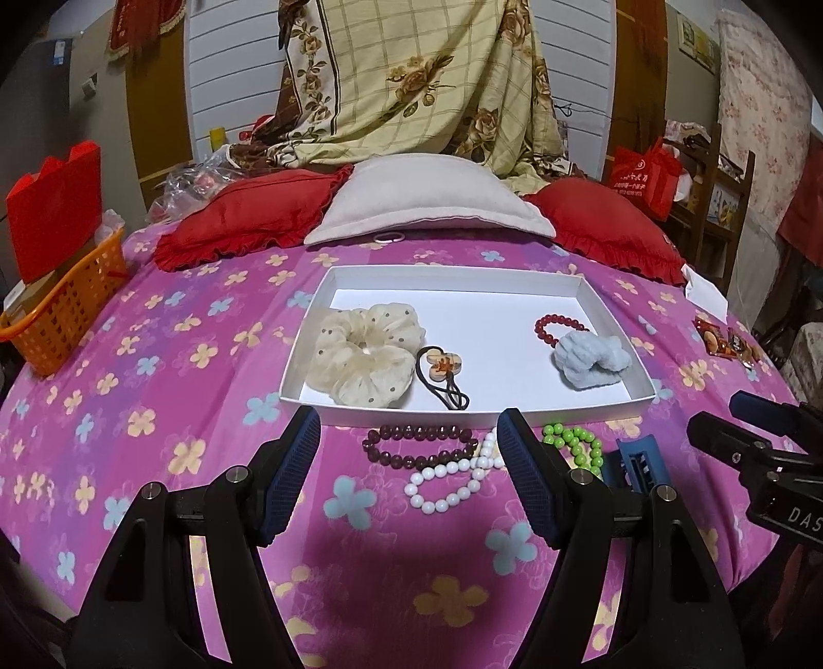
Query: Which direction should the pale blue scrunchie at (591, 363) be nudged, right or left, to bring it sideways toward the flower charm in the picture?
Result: Left.
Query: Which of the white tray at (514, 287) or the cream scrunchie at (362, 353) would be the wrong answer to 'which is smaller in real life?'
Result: The white tray.
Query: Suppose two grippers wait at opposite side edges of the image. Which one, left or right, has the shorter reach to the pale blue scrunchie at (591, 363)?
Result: Right.
